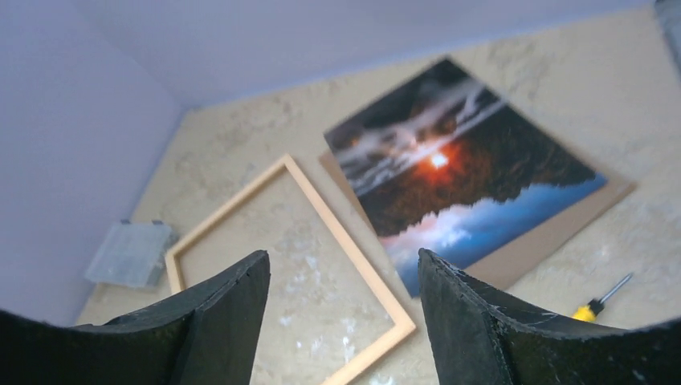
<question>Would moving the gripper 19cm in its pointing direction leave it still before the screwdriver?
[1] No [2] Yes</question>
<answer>1</answer>
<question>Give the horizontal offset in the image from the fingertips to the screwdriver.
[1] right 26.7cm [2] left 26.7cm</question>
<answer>1</answer>
